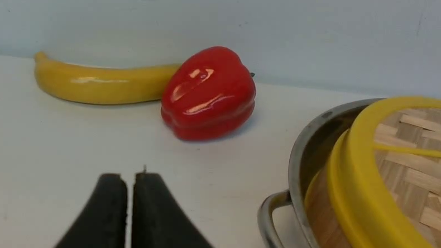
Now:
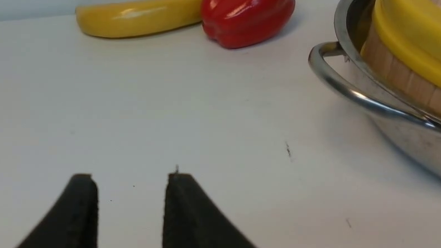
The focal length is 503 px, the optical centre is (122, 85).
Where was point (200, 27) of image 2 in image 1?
[159, 108]
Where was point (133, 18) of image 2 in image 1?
[92, 86]
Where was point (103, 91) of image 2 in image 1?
[47, 167]
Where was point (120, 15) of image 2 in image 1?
[80, 80]
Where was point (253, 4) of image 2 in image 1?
[214, 106]
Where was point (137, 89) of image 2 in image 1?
[82, 172]
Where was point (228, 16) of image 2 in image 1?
[187, 112]
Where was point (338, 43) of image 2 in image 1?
[288, 192]
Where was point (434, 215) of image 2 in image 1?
out of view
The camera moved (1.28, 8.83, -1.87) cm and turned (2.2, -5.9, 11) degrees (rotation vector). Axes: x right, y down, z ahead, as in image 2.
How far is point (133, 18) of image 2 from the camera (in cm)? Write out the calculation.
Match in image 1: (92, 86)
Lens distortion: small
With the camera's turn undone = (92, 86) rotated by (-2.2, 5.9, -11) degrees = (146, 106)
Shift in y = 106 − 18 = 88 px
Pixels from centre = 106 − 85 = 21 px
Depth = (focal length × move down − pixels from centre × move ahead) / shift = (503 × 8.83 − 21 × (-1.87)) / 88 = (4441.49 − (-39.27)) / 88 = 4480.76 / 88 = 50.9 cm
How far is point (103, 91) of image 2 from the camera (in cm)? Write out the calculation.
Match in image 1: (47, 167)
Lens distortion: small
With the camera's turn undone = (47, 167) rotated by (-2.2, 5.9, -11) degrees = (117, 194)
Shift in y = 194 − 91 = 103 px
Pixels from centre = 194 − 85 = 109 px
Depth = (focal length × move down − pixels from centre × move ahead) / shift = (503 × 8.83 − 109 × (-1.87)) / 103 = (4441.49 − (-203.83)) / 103 = 4645.32 / 103 = 45.1 cm
